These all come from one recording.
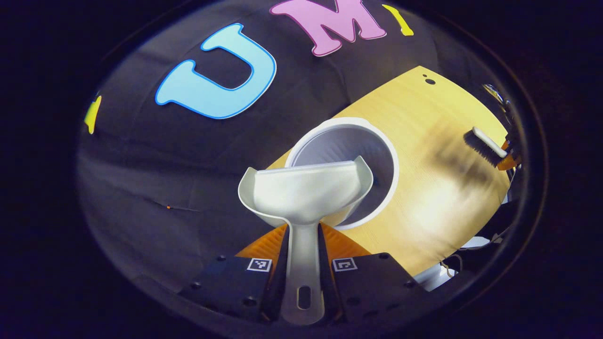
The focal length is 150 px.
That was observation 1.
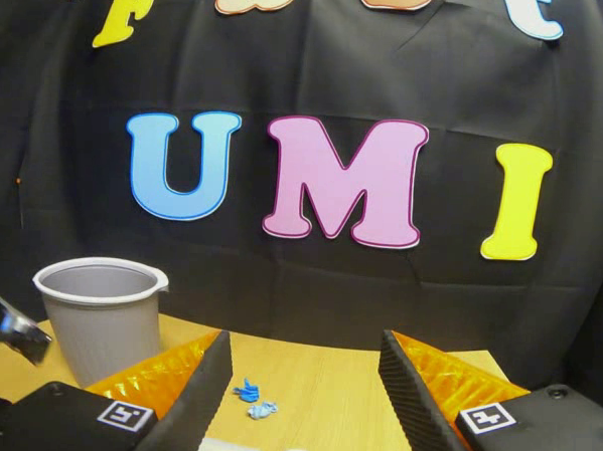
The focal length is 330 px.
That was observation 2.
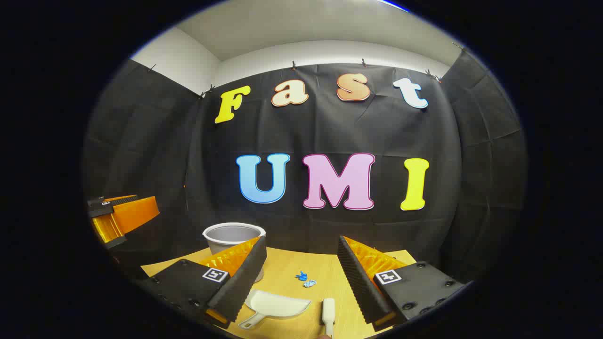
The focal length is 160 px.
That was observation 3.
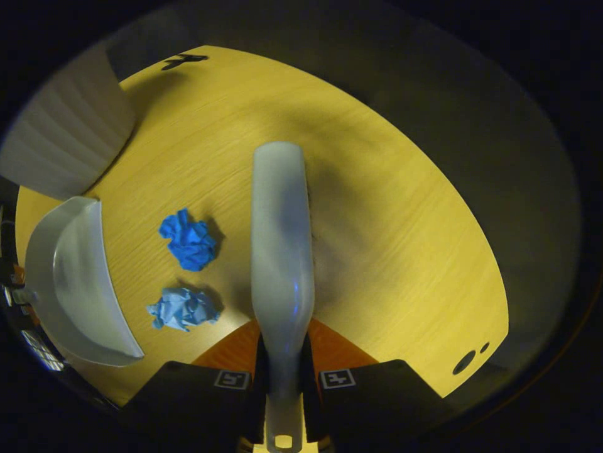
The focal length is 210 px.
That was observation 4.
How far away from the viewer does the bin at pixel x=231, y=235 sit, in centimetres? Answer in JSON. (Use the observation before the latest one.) {"answer_cm": 53.0}
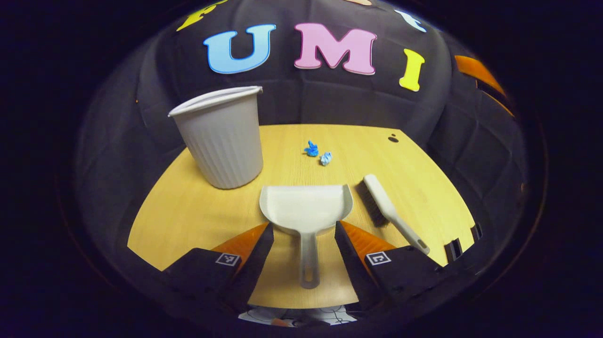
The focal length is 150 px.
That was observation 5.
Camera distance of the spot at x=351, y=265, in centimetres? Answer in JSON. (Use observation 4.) {"answer_cm": 16.8}
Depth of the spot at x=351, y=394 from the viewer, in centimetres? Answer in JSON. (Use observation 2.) {"answer_cm": 55.6}
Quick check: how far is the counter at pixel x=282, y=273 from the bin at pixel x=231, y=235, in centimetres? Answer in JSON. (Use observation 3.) {"answer_cm": 29.6}
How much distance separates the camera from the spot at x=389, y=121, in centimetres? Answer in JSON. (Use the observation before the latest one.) {"answer_cm": 21.9}
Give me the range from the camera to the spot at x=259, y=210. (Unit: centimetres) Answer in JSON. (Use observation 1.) {"answer_cm": 16.4}
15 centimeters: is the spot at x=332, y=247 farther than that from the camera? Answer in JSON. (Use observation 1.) {"answer": false}
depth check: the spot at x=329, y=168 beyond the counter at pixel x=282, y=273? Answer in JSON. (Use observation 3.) {"answer": true}
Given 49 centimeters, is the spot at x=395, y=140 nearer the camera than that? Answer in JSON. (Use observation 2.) {"answer": false}
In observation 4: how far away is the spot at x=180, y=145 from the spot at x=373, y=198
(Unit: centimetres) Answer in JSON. {"answer_cm": 21.8}
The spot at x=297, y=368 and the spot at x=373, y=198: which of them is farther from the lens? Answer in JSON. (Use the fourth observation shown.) {"answer": "spot at x=373, y=198"}
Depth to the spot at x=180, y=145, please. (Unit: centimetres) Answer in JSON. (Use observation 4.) {"answer_cm": 17.9}
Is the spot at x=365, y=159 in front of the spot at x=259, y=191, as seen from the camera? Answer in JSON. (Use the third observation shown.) {"answer": true}
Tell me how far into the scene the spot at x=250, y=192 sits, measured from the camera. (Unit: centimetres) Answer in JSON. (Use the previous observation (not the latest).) {"answer_cm": 17.3}
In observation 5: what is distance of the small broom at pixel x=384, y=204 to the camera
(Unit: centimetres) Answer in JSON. {"answer_cm": 26.5}
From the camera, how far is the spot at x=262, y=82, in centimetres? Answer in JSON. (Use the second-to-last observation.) {"answer_cm": 22.2}
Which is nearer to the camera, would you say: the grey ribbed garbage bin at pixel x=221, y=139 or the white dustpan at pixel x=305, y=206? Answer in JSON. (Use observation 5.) {"answer": "grey ribbed garbage bin"}
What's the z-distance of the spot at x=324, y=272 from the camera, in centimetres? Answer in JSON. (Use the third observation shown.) {"answer_cm": 53.6}
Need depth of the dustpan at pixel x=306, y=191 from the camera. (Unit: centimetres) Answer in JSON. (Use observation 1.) {"answer_cm": 16.7}
